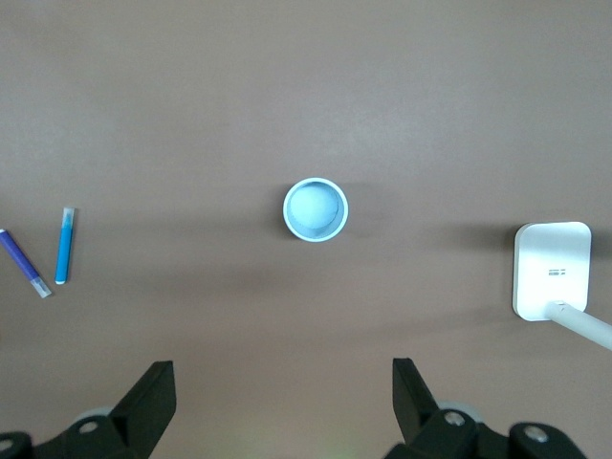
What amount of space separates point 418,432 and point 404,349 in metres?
0.58

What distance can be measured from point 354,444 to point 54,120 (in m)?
0.76

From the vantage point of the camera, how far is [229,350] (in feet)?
2.14

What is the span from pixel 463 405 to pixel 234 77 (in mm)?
693

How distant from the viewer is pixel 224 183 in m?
0.60

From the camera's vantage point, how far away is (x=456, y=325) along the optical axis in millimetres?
645

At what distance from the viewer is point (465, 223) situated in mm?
616

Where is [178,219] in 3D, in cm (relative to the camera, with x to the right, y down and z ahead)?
(-21.5, -1.9, 61.3)

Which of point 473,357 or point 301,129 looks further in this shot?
point 473,357

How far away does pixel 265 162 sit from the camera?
59.9cm

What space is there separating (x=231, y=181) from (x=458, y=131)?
14.74 inches

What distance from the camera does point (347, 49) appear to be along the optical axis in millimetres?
571

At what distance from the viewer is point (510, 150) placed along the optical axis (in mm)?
597

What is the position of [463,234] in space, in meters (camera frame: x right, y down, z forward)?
(0.260, 0.006, 0.620)

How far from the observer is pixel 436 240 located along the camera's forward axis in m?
0.62

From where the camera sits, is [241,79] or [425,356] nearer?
[241,79]

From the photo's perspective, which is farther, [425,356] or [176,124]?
[425,356]

